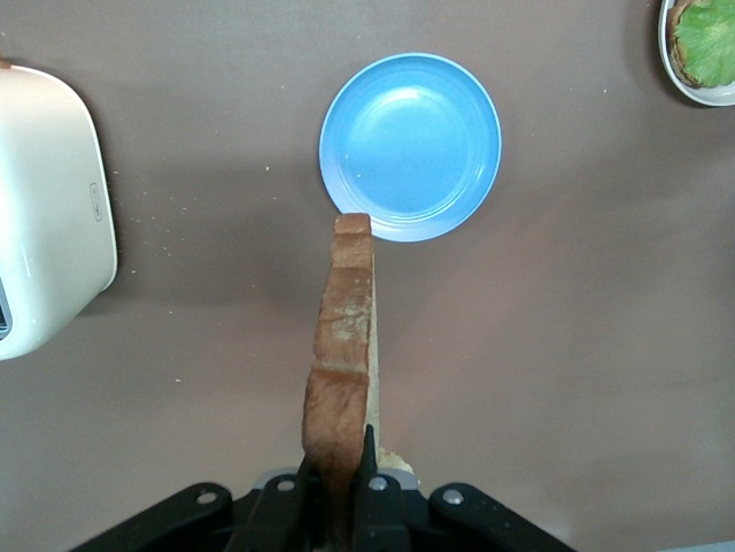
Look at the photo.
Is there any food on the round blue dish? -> No, the blue dish is empty.
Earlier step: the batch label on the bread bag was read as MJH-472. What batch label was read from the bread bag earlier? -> MJH-472
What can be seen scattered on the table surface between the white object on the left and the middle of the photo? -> Small pale specks that look like crumbs are scattered there.
Which of point column 424, row 79 and the slice at pixel column 341, row 355 is at the front, depth-wise? -> The slice at pixel column 341, row 355
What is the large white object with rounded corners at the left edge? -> A toaster
Quick check: how far is the slice at pixel column 341, row 355 from point column 656, row 305? -> 65.8 cm
